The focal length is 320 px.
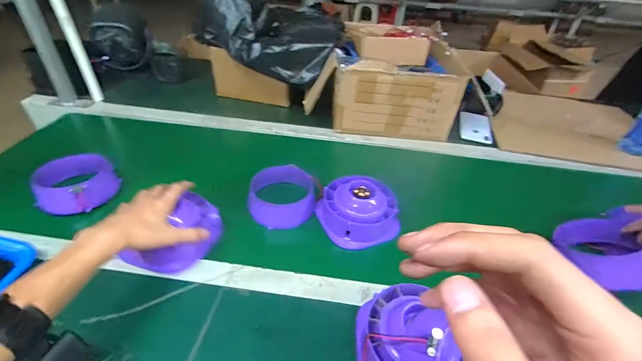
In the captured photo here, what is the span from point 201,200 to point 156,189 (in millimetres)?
80

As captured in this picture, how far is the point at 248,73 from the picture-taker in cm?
89.9

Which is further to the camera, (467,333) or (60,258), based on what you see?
(60,258)

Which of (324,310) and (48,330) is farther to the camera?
(324,310)

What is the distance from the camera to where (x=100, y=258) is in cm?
36.3

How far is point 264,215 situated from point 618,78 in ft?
5.12

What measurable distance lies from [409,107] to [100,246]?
645mm

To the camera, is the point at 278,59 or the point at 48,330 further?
the point at 278,59

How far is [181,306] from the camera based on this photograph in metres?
0.43

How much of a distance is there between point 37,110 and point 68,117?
0.11 meters

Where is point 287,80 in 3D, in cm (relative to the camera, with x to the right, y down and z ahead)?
(-8.1, -24.2, 77.0)

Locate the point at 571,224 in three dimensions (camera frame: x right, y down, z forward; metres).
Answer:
(0.456, 0.080, 0.579)

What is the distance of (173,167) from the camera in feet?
3.40

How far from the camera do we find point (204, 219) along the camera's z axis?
0.51m

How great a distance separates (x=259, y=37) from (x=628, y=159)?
3.223ft

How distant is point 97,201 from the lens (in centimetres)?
57.2

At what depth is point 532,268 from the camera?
0.12 m

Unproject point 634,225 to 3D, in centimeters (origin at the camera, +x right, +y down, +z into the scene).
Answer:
(46.9, 6.8, 47.6)

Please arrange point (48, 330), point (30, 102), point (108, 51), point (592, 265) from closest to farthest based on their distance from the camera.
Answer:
point (48, 330)
point (592, 265)
point (30, 102)
point (108, 51)

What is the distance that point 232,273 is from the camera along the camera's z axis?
477 mm

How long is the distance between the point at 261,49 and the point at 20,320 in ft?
2.05

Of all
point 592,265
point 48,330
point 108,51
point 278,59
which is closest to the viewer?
point 48,330

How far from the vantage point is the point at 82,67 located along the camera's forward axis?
0.80 m
